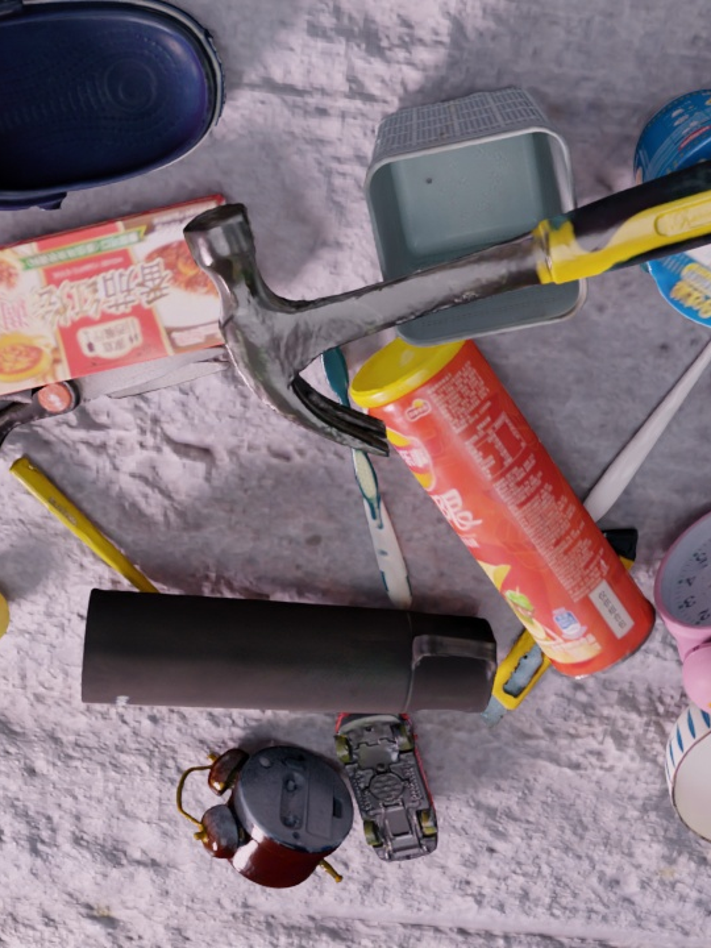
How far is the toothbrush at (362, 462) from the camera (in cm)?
71.1
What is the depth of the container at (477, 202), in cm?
57.6
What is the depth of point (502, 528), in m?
0.637
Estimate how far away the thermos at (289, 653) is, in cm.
72.1
